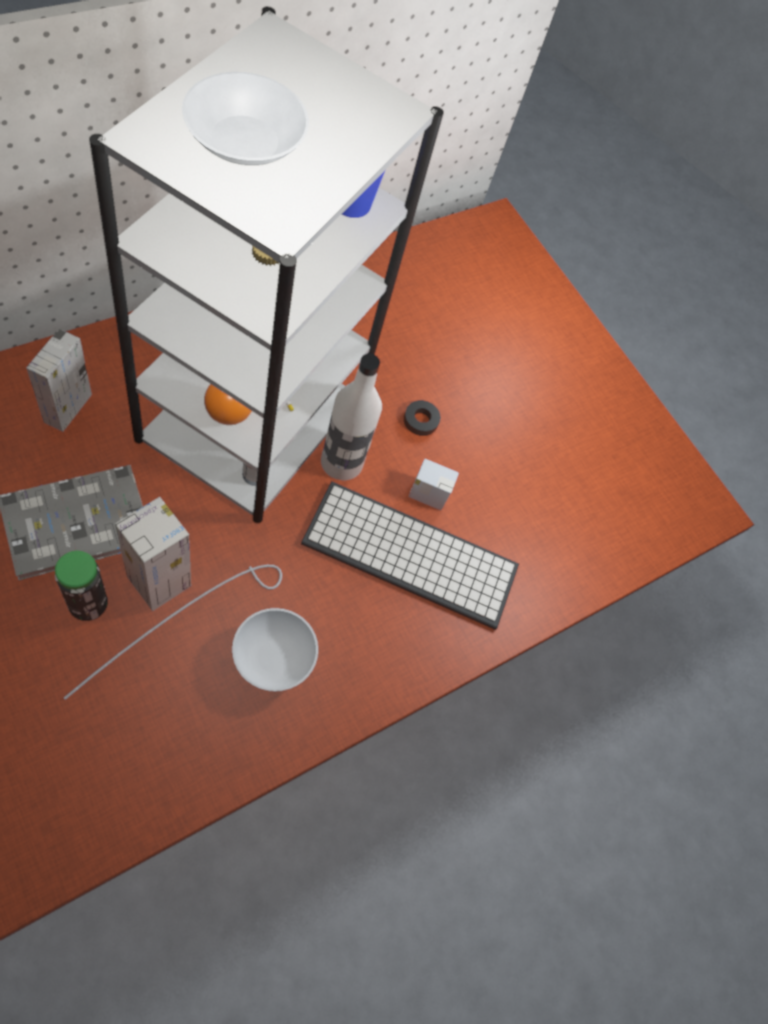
Any idea how far the bottle at <352, 423> is from the bowl at <275, 649>?
1.2 ft.

Any idea how far the keyboard at <411, 555> is from pixel <236, 238>?
2.0 ft.

Any idea how far pixel <308, 238> is from pixel <143, 598>?
2.2 ft.

Any idea how far pixel <212, 797> is from pixel <307, 444>?
2.0 ft.

Any idea how far pixel <220, 399> is from pixel <198, 445>?
0.7 ft.

What's the camera depth reading for the bottle at <352, 423>?
4.4 ft.

